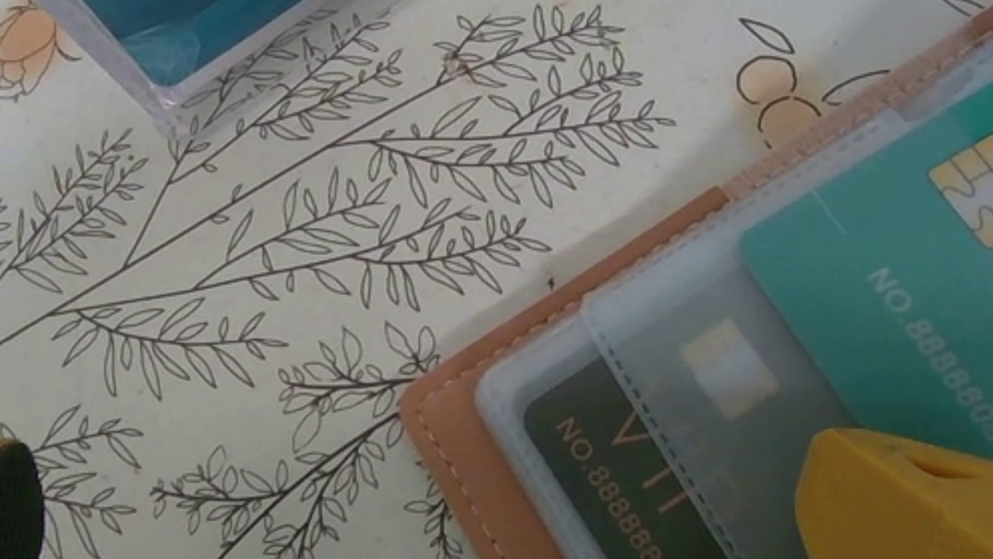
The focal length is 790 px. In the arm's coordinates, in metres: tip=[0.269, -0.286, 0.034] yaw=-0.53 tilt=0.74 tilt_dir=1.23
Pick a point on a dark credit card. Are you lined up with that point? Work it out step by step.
Dark credit card: pixel (649, 501)
Where the gripper would land if it went straight down: (446, 460)
Gap right in the image ≈ 0.027 m
Gap up in the image ≈ -0.005 m
Image right, in the arm's axes = (cos(yaw), sin(yaw)) = (cos(-0.53), sin(-0.53)) = (0.863, -0.506)
Image up, in the arm's axes = (-sin(yaw), cos(yaw)) = (0.506, 0.863)
Move = gap right × image right + gap up × image up = 0.027 × (0.863, -0.506) + (-0.005) × (0.506, 0.863) = (0.021, -0.018) m
Goal = tip + move = (0.269, -0.286) + (0.021, -0.018) = (0.290, -0.304) m
Distance to move = √(0.021² + (-0.018)²) = 0.028 m
Lined up (within 0.02 m)? 0.028 ≥ 0.02, so no
